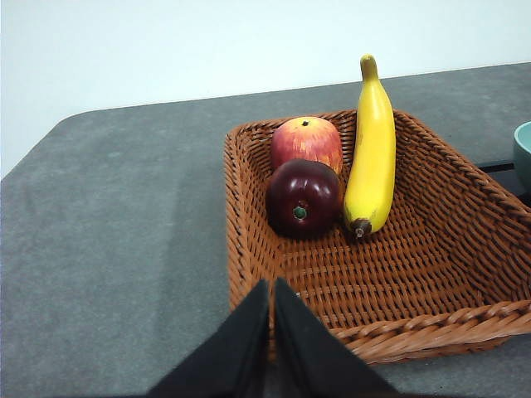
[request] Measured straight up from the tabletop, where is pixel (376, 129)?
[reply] 6.5 cm.
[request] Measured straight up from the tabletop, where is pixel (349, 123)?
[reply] 5.4 cm.
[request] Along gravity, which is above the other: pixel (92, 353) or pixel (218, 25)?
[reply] Pixel (218, 25).
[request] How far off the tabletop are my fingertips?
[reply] 11.8 cm.
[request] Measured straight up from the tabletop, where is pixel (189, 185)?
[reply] 0.0 cm.
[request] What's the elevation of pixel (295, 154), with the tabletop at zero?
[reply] 6.3 cm.
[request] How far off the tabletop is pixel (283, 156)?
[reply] 5.8 cm.
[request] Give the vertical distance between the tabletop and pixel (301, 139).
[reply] 7.2 cm.
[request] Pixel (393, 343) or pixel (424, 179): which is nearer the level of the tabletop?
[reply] Pixel (424, 179).
